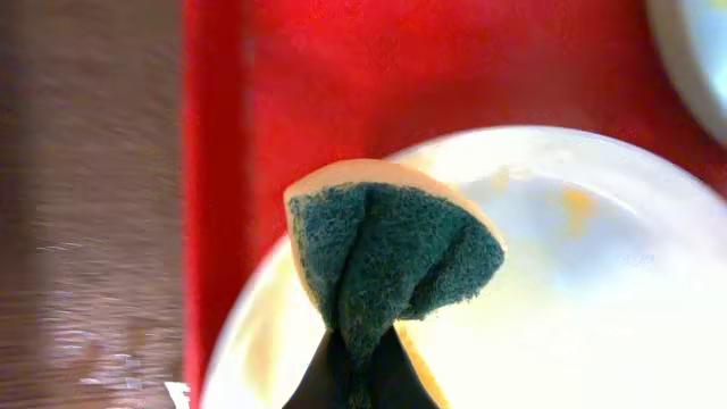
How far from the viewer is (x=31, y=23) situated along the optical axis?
0.380 ft

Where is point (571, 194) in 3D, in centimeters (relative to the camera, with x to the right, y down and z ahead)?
(7.1, -0.3, 12.5)

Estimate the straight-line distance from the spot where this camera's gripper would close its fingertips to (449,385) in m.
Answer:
0.05

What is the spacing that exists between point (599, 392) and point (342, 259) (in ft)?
0.37

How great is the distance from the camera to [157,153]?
120 millimetres

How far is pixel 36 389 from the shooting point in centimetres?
11.8

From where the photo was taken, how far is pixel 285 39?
12.2cm

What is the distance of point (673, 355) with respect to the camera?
0.435 ft

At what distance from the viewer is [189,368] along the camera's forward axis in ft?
0.40

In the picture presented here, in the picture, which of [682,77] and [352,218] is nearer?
[352,218]

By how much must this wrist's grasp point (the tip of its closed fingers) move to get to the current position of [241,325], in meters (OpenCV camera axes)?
(-0.038, 0.004, 0.021)

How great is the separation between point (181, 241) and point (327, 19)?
0.09 metres

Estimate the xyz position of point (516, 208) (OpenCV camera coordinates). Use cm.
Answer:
(5.1, 0.1, 12.4)

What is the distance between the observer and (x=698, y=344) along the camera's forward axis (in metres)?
0.13

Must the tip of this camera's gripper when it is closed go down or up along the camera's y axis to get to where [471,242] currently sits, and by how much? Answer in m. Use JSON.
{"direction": "up", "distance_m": 0.025}

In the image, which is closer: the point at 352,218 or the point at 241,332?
the point at 352,218

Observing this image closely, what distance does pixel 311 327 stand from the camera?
121 millimetres

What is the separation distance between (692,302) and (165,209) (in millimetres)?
187

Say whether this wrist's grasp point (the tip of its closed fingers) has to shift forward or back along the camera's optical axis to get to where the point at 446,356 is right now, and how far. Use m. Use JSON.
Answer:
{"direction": "forward", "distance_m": 0.029}

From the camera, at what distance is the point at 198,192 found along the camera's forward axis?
0.12 meters

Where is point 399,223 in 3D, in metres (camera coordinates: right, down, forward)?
(0.008, 0.004, 0.085)

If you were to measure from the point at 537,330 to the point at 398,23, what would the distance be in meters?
0.12

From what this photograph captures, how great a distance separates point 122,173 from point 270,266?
5.7 cm

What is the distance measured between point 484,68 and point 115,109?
12.4 centimetres
